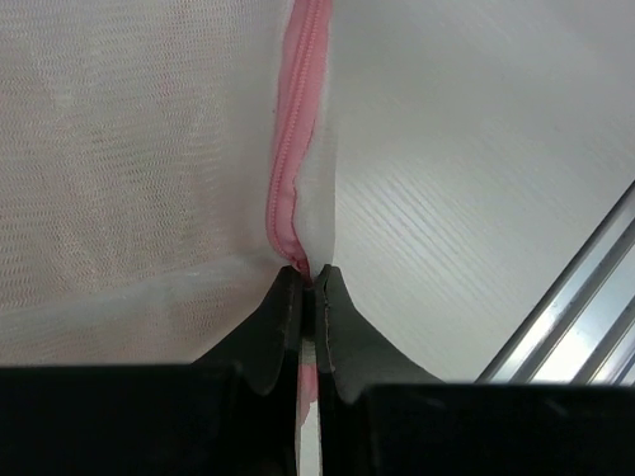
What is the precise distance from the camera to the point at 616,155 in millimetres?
302

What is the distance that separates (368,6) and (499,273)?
0.167 meters

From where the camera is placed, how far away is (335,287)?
4.88 inches

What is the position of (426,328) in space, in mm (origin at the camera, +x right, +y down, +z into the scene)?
(58, 48, 272)

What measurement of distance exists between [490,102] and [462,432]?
28.4 centimetres

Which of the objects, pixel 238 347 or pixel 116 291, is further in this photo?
pixel 116 291

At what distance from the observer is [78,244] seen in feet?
0.763

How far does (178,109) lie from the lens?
9.78 inches

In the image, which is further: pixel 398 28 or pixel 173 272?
pixel 398 28

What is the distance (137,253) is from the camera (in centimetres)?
24.0

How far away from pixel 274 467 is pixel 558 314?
0.267m

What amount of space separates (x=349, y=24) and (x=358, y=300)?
151 mm

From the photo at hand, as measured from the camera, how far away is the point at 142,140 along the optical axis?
0.243 meters

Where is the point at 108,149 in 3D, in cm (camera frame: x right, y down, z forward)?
(-10.3, -4.4, 23.9)

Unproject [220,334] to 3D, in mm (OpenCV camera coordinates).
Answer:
(-48, 47, 244)

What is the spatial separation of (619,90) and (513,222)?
11.3 cm

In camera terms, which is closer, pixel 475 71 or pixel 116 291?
pixel 116 291

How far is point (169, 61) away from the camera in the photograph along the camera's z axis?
249mm

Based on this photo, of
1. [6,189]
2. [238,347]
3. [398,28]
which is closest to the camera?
[238,347]

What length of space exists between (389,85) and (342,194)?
68 mm

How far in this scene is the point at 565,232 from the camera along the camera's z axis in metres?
0.292

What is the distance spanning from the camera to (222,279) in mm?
249

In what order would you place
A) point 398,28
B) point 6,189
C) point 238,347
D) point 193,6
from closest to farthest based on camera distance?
point 238,347 → point 6,189 → point 193,6 → point 398,28
